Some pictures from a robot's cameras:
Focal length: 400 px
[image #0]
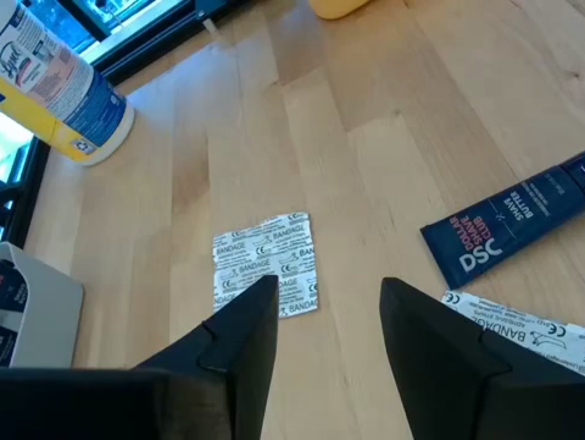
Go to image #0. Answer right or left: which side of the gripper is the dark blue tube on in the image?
right
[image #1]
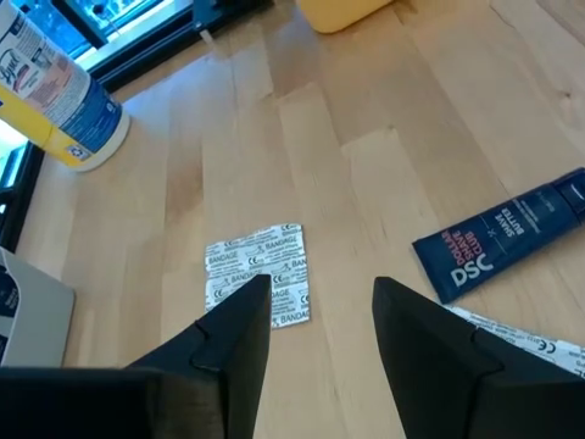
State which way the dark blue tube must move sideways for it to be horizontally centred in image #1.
left
